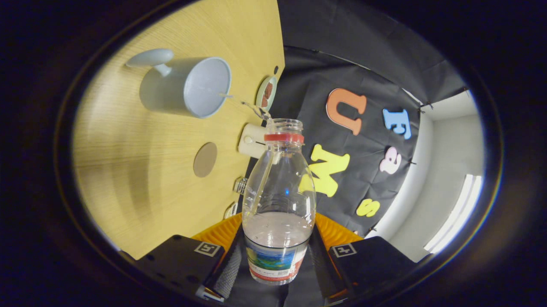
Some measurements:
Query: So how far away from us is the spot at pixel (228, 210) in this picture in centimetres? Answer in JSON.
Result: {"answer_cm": 74.1}
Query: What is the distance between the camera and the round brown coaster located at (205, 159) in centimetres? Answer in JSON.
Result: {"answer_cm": 37.4}
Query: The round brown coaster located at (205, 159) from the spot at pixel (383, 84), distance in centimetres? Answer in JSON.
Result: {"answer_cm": 131.6}
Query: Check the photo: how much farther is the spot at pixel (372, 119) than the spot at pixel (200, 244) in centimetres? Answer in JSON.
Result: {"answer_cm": 76.7}
